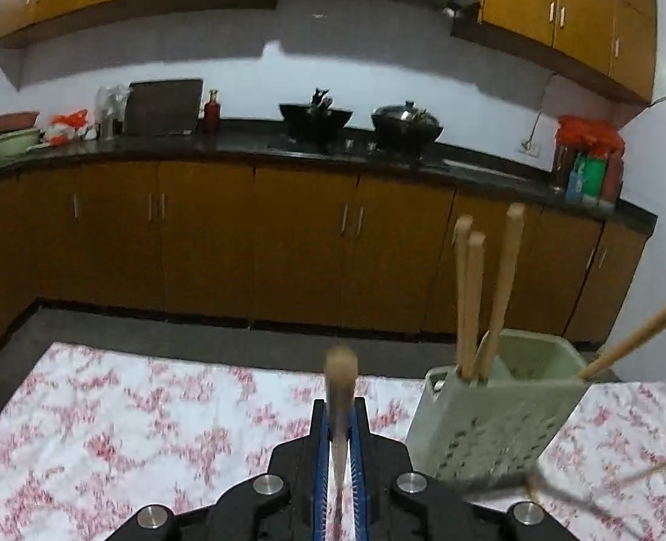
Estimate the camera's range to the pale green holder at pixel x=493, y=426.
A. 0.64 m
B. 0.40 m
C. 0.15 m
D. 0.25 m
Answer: D
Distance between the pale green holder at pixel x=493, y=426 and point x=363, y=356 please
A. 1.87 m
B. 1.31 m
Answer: B
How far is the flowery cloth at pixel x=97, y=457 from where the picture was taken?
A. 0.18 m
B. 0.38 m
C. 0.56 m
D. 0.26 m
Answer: D
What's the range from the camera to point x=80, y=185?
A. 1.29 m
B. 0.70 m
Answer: A
